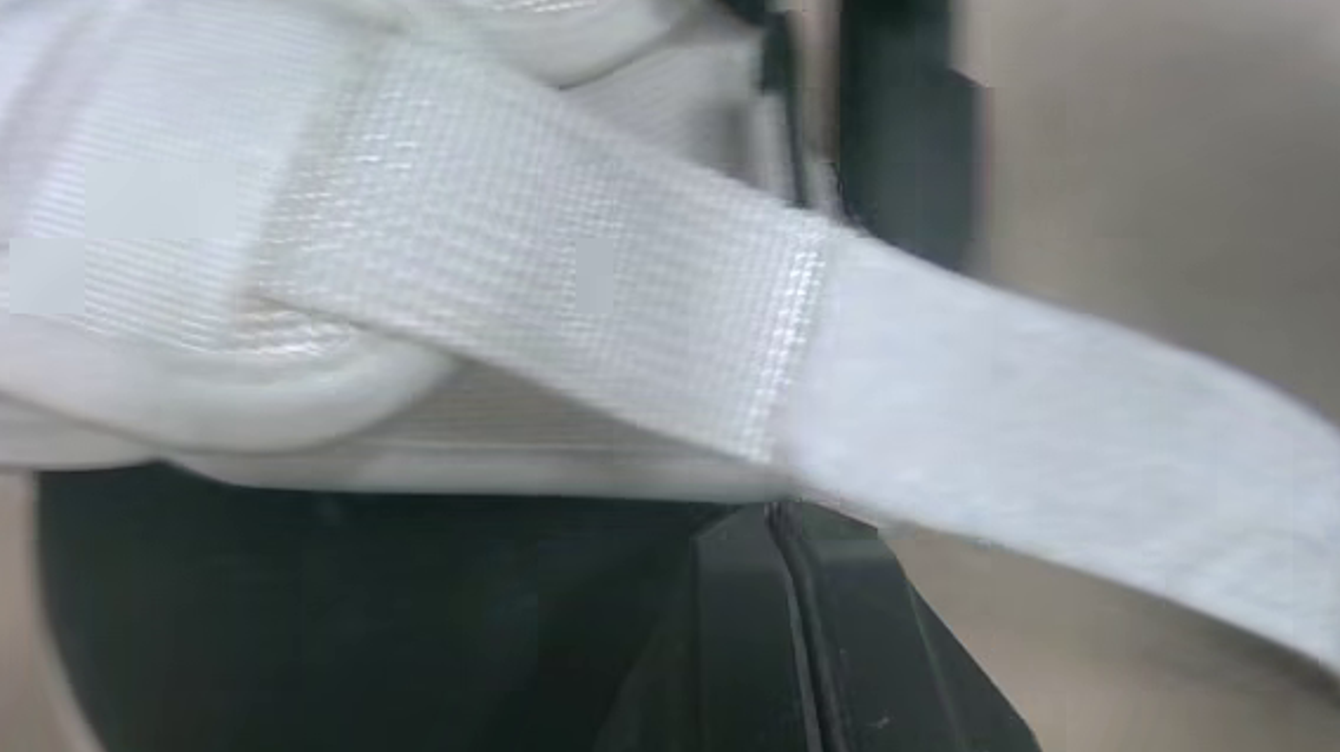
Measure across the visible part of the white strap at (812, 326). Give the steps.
Real size ~ 13.4 cm
Opposite edges: (44, 177), (1329, 427)
Size in the image = sqrt((1329 - 44)**2 + (427 - 177)**2) = 1309 px
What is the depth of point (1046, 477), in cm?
10.0
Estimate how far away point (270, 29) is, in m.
0.087
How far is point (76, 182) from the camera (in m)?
0.081
